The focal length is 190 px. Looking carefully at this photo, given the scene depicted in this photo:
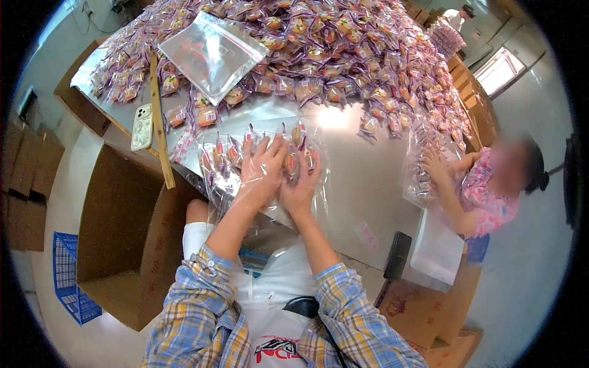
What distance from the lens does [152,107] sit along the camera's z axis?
44.4cm

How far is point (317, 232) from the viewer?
1.367 feet

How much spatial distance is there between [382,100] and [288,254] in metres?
0.652

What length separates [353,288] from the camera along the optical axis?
12.48 inches

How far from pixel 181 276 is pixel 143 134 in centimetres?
43.1

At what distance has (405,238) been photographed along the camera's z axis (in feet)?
1.743

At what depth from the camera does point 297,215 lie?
0.430 m

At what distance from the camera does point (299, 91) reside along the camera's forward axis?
0.548 metres

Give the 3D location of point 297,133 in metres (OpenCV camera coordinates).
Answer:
(0.017, -0.125, 0.481)

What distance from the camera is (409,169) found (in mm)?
628

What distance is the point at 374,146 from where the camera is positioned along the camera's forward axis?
0.617m

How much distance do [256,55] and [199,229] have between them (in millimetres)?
513

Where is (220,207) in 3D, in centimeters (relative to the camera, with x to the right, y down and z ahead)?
(-16.1, 5.7, 40.8)

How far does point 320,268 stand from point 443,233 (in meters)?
0.554

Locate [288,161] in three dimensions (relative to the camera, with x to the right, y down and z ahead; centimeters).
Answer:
(-0.5, -4.9, 45.0)

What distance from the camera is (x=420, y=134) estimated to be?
651 millimetres

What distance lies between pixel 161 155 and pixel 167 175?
0.209 ft
